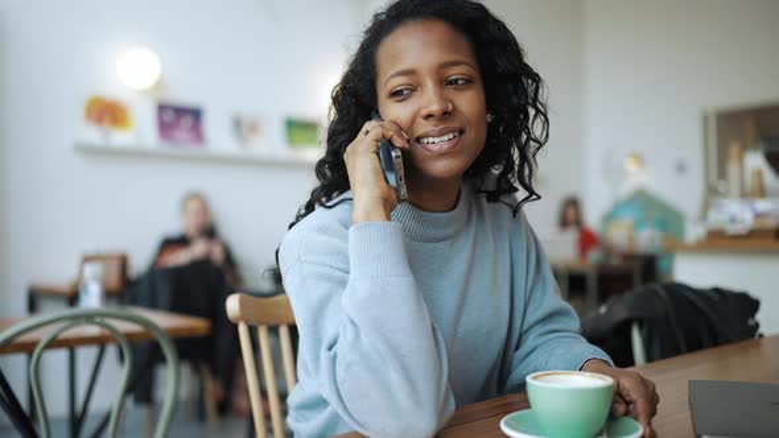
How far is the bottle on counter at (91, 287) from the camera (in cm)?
269.7
